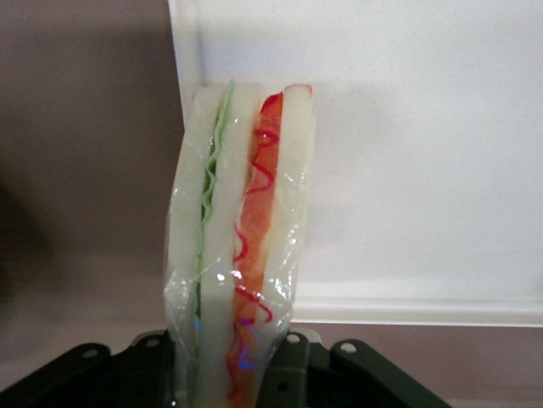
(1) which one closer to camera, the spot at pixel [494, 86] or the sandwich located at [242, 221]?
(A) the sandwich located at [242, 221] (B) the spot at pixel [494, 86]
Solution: A
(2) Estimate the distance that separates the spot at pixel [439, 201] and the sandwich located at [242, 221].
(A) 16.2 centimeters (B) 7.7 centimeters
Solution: A
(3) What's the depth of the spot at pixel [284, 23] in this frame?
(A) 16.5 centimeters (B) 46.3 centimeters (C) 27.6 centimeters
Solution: A
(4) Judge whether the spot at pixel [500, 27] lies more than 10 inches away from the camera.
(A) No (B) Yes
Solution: A
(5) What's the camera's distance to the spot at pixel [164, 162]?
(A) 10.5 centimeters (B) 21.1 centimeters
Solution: B
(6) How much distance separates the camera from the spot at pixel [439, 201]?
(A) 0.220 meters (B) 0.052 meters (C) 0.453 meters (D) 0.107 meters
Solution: A
